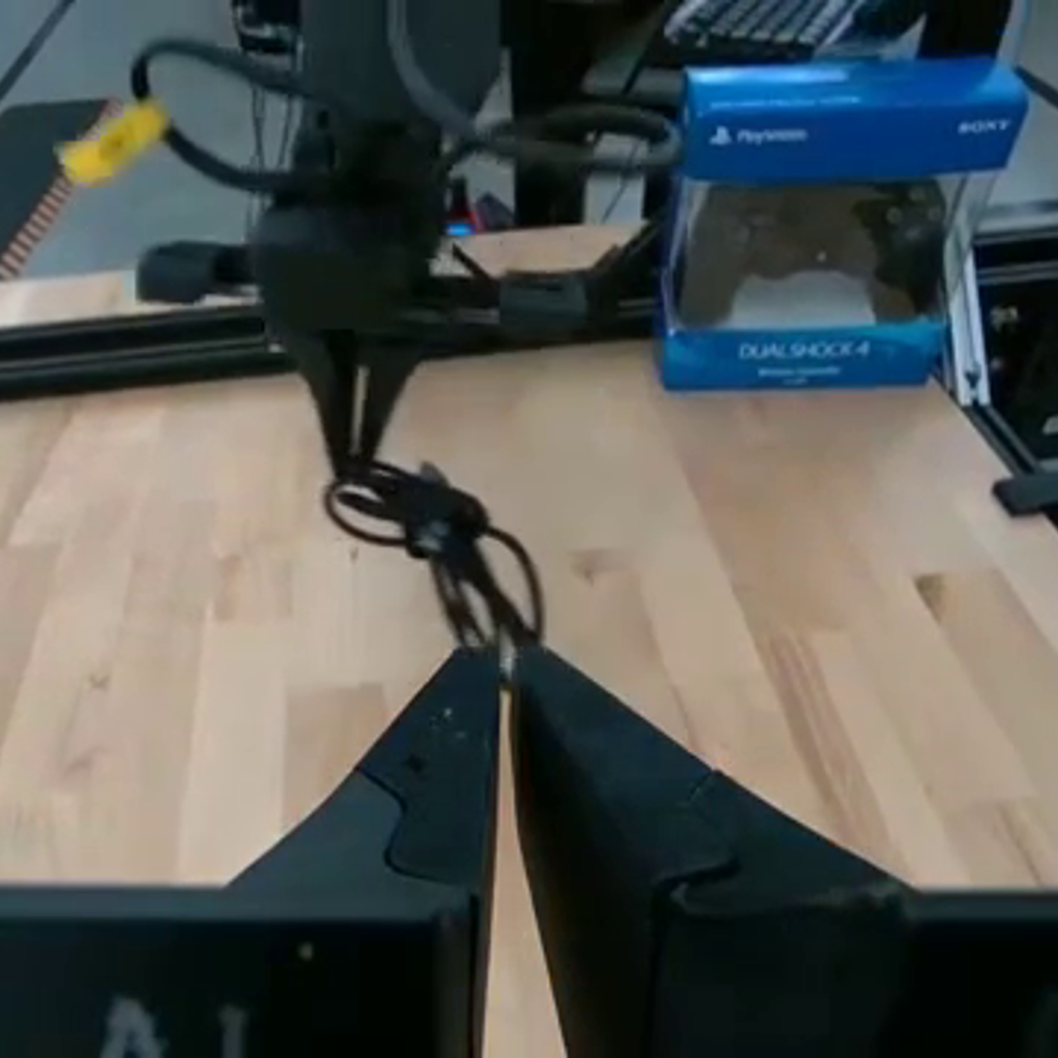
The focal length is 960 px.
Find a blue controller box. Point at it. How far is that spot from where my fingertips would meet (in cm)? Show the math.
Where the fingertips would meet: pixel (501, 705), depth ≈ 11.0 cm
Blue controller box: pixel (847, 151), depth ≈ 51.3 cm
Ahead = object depth - fingertip depth = 51.3 - 11.0 = 40.3 cm
Right of the fingertips ≈ 22.6 cm
Down from the fingertips ≈ -22.9 cm
Total distance = √(ahead² + right² + down²) = √(40.3² + 22.6² + (-22.9)²) = 51.6 cm
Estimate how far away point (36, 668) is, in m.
0.50
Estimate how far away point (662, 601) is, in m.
0.50
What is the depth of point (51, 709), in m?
0.48
